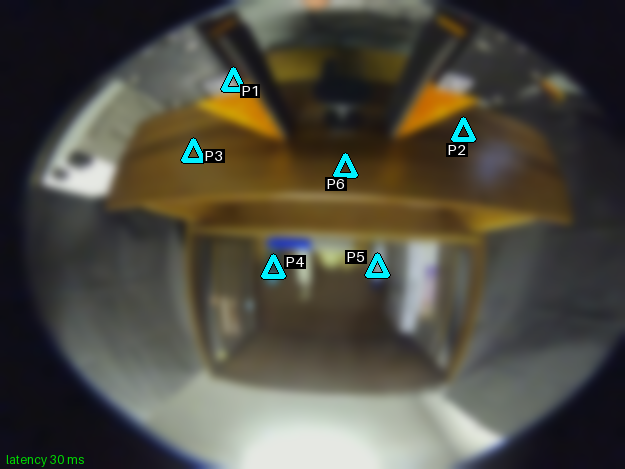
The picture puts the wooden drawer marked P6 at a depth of 5.2 inches.
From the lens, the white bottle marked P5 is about 20.3 inches away.
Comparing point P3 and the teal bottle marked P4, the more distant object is the teal bottle marked P4.
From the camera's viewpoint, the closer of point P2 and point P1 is point P1.
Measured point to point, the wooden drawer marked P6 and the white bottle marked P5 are 17.0 inches apart.
